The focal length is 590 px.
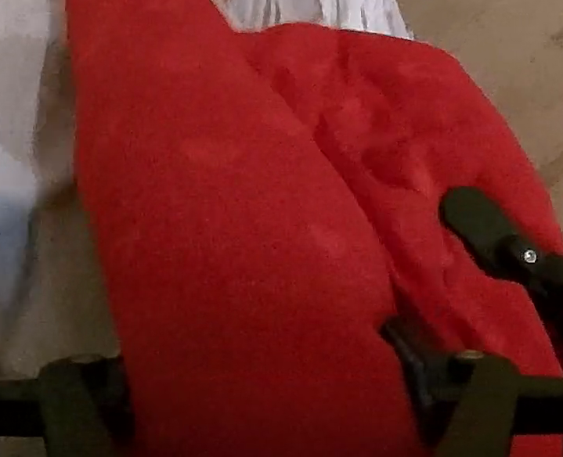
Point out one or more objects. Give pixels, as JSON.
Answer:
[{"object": "small red garment", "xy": [239, 212]}]

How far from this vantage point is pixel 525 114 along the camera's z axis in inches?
36.17

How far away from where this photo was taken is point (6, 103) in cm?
20.3

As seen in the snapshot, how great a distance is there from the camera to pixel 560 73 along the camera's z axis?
2.895ft

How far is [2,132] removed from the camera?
196 mm

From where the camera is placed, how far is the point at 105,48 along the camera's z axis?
0.648 ft

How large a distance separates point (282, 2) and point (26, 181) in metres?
0.306

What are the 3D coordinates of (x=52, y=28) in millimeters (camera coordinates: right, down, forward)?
(-103, -89, 237)

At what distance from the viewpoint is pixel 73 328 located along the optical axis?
18.4cm

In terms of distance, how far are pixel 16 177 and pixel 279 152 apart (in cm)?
9.8

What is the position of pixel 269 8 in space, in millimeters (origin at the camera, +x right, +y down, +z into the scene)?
(-9, -167, 420)

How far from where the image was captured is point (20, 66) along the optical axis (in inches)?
8.45

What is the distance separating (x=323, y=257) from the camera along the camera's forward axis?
0.145 m
